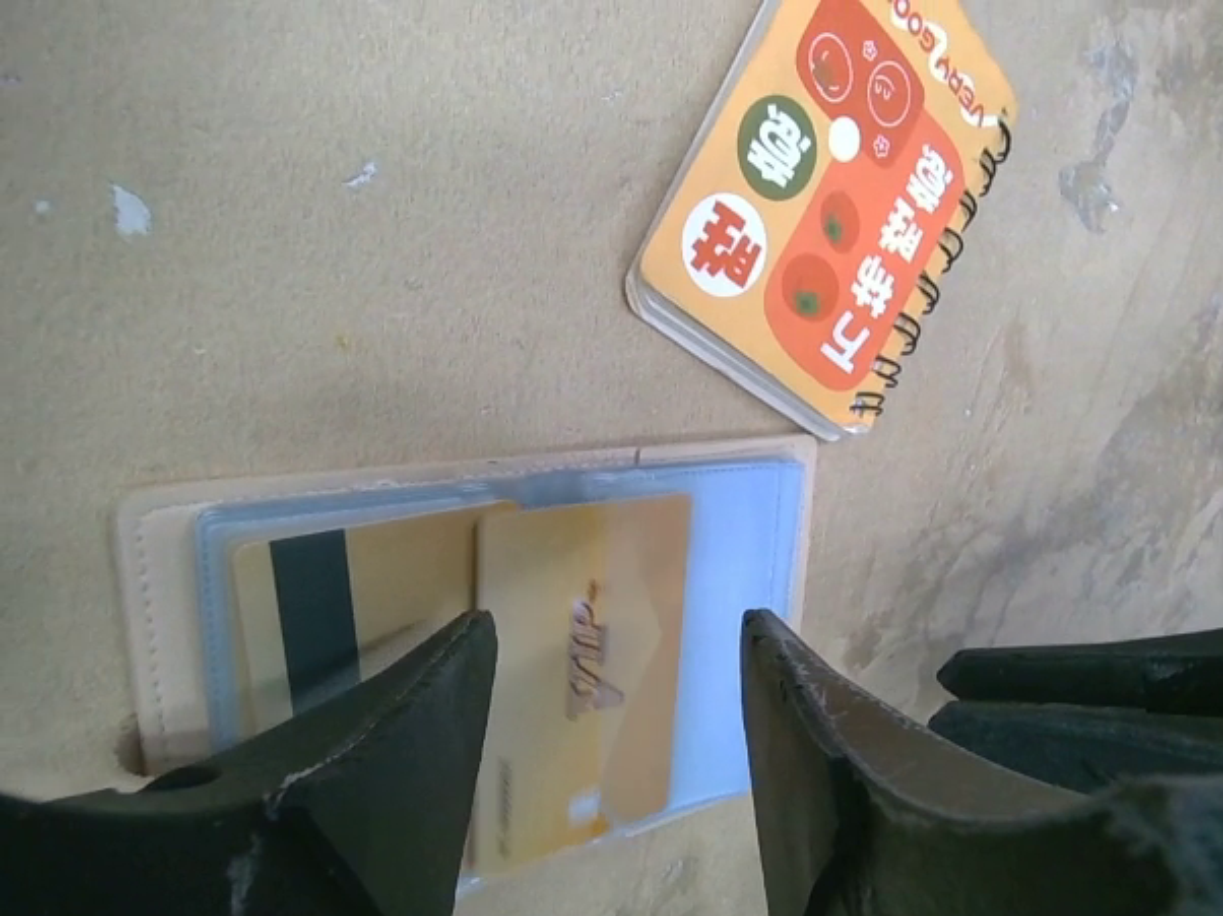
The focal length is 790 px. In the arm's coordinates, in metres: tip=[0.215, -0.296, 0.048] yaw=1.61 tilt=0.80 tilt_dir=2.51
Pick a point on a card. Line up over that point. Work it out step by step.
Card: at (584, 579)
Where the gripper would land: (534, 573)
Error right in the image ≈ 0.013 m
Error up in the image ≈ -0.004 m
Image right, in the arm's axes = (cos(yaw), sin(yaw)) = (cos(1.61), sin(1.61)) = (-0.039, 0.999)
Image up, in the arm's axes = (-sin(yaw), cos(yaw)) = (-0.999, -0.039)
Move = error right × image right + error up × image up = 0.013 × (-0.039, 0.999) + (-0.004) × (-0.999, -0.039) = (0.003, 0.013) m
Target = tip + move = (0.215, -0.296) + (0.003, 0.013) = (0.218, -0.283) m
Length of the move = √(0.003² + 0.013²) = 0.013 m
Already lined up (within 0.02 m)? 0.013 < 0.02, so yes
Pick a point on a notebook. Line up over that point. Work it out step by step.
Notebook: at (850, 143)
Where the gripper would land: (534, 573)
Error right in the image ≈ 0.078 m
Error up in the image ≈ 0.097 m
Image right, in the arm's axes = (cos(yaw), sin(yaw)) = (cos(1.61), sin(1.61)) = (-0.039, 0.999)
Image up, in the arm's axes = (-sin(yaw), cos(yaw)) = (-0.999, -0.039)
Move = error right × image right + error up × image up = 0.078 × (-0.039, 0.999) + 0.097 × (-0.999, -0.039) = (-0.100, 0.074) m
Target = tip + move = (0.215, -0.296) + (-0.100, 0.074) = (0.115, -0.222) m
Length of the move = √((-0.100)² + 0.074²) = 0.124 m
Already lined up (within 0.02 m)? 0.124 ≥ 0.02, so no
